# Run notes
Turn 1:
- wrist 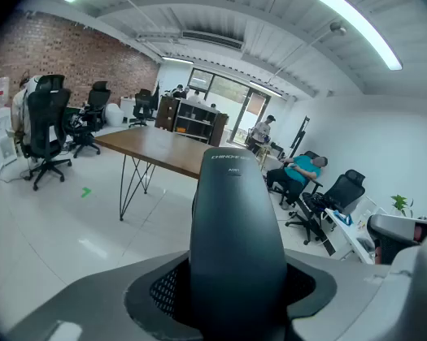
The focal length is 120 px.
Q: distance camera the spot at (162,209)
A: The depth is 3.6ft.
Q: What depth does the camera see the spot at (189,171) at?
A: That's 1.7ft.
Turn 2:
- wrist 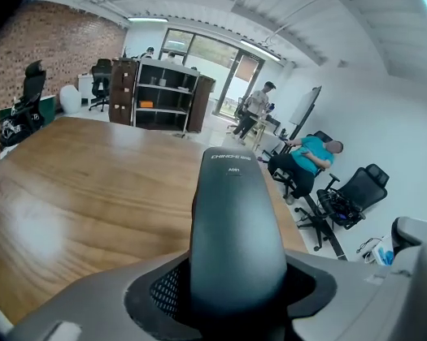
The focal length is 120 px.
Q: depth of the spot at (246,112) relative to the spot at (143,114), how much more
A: Roughly 2.3ft.
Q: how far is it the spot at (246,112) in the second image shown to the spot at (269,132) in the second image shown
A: Just about 2.8ft.
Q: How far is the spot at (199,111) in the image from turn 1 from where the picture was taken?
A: About 7.6ft.
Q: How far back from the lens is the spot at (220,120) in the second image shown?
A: 12.1ft from the camera.
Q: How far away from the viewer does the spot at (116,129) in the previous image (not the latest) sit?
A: The spot at (116,129) in the previous image (not the latest) sits about 8.6ft away.
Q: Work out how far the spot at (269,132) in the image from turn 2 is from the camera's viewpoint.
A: The camera is 8.8ft from the spot at (269,132) in the image from turn 2.
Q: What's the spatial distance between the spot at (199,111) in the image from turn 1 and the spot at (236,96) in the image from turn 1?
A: approx 8.8ft
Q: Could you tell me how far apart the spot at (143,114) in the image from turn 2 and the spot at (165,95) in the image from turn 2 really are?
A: 1.3ft or so.
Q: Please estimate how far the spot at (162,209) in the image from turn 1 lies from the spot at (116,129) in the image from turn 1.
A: That's roughly 9.2ft.
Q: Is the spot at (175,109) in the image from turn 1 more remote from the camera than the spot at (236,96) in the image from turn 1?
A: no
